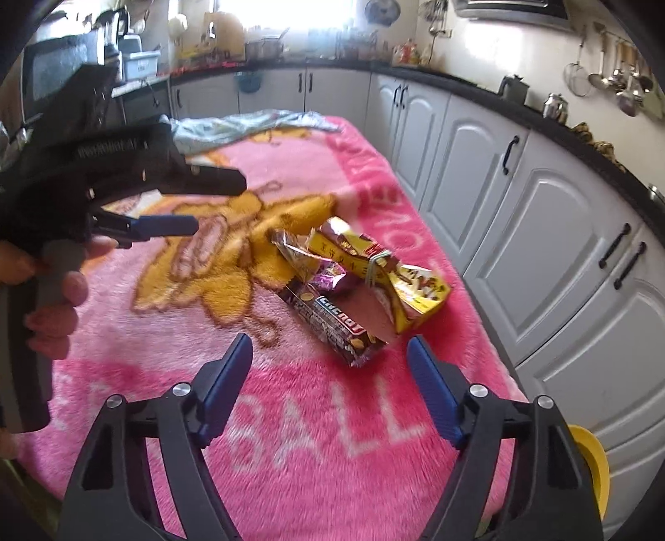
Width of the brown snack-bar wrapper at (336, 329) please. Answer in millimetres. Roughly is fine. Number only. 25
Work out how far the pink blanket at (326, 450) is from the camera's viewpoint. Answer in millimetres. Roughly is fine. Number only. 122
